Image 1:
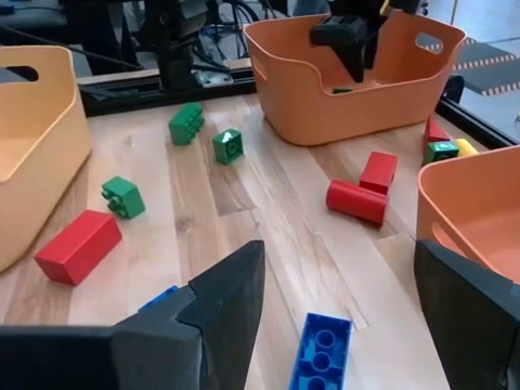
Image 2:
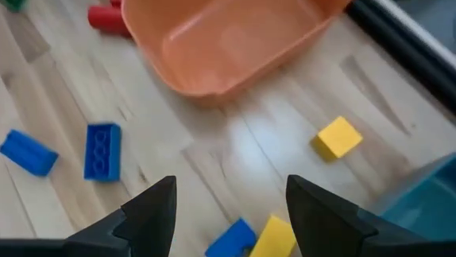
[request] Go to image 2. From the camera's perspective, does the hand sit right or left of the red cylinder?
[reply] right
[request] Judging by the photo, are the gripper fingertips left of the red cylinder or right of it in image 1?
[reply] left
